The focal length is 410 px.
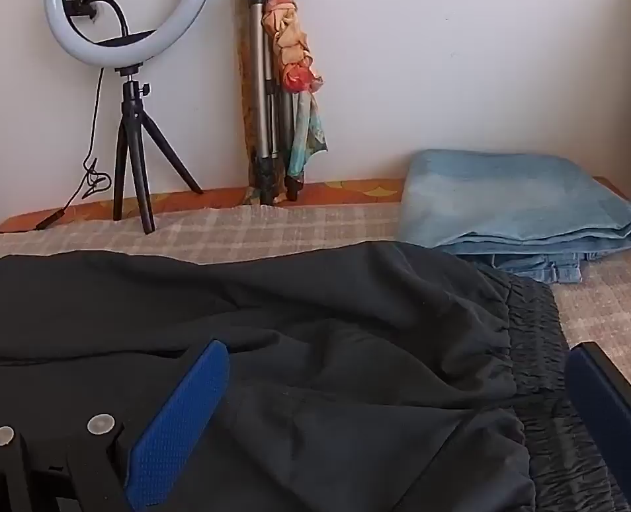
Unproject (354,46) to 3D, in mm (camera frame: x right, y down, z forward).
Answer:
(43, -278, 490)

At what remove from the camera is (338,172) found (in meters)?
0.60

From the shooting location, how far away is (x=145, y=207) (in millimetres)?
522

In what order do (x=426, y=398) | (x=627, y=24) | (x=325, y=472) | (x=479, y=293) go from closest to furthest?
(x=325, y=472) → (x=426, y=398) → (x=479, y=293) → (x=627, y=24)

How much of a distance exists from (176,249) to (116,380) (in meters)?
0.21

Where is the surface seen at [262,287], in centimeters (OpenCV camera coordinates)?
(-4.7, 2.8, 35.7)

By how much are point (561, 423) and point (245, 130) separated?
0.52m

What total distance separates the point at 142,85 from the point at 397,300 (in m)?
0.49

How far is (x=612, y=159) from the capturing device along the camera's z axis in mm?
522

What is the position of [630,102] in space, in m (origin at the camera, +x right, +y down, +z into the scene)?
(0.485, -0.239, 0.462)

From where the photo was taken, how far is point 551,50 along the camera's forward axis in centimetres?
44.7

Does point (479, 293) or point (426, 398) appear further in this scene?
point (479, 293)

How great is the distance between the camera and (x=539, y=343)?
0.915 ft

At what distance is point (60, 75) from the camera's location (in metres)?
0.54

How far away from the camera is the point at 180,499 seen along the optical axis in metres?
0.22

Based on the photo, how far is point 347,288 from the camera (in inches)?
13.13

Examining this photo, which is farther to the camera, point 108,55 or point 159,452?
point 108,55

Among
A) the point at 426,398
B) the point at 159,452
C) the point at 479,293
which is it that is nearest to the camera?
the point at 159,452

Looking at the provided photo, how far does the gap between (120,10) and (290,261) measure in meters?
0.42

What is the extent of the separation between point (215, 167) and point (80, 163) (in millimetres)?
276

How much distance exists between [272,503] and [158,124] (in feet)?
1.79

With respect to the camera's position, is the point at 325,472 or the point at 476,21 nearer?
the point at 325,472

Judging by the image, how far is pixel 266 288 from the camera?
0.36m
